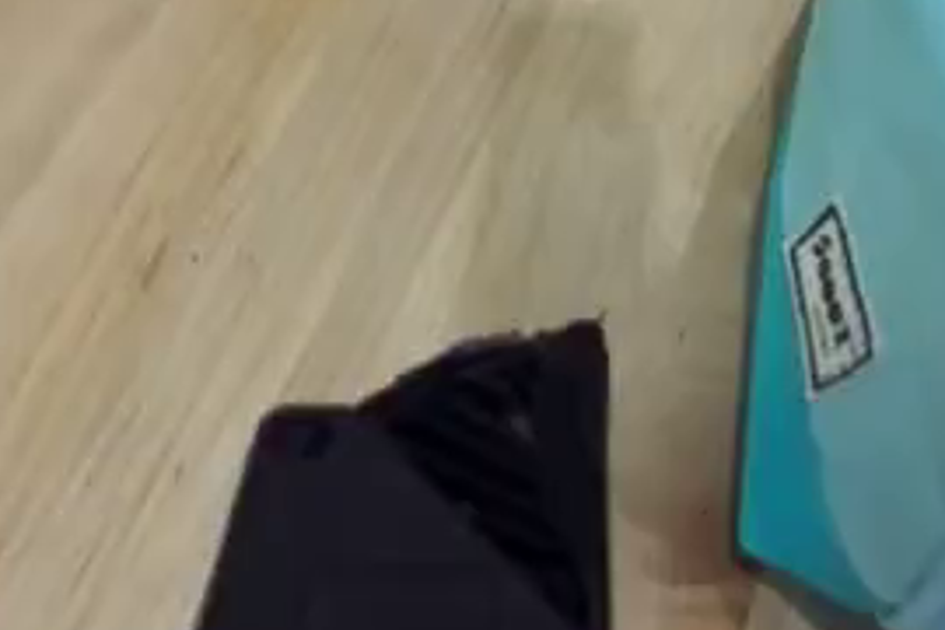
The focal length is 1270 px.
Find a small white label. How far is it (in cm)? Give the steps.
Location: (820, 260)
Opposite edges: (816, 217), (844, 376)
Apparent size = sqrt((844 - 816)^2 + (376 - 217)^2) = 161 px
Physical size: about 3.1 cm
Distance from the camera = focal length * physical size / apparent size = 1270 * 3.1 / 161 = 24.5 cm
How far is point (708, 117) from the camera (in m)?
0.307
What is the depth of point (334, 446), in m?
0.158
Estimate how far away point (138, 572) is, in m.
0.246
